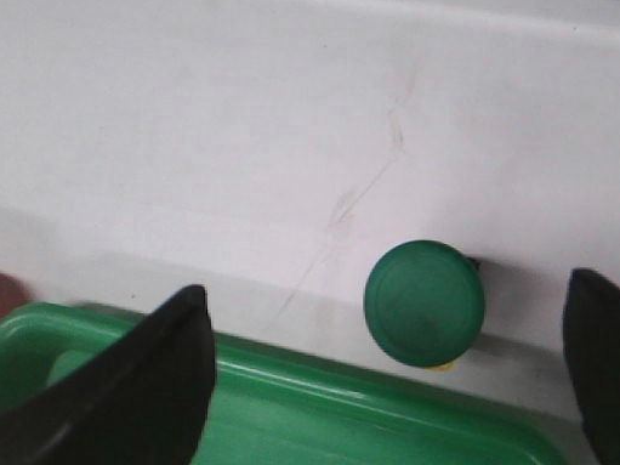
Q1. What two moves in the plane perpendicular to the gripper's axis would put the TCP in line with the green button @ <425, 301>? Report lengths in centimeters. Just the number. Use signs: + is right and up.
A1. (1.0, -3.7)

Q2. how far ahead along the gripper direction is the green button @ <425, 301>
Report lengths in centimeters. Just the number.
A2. 6.3

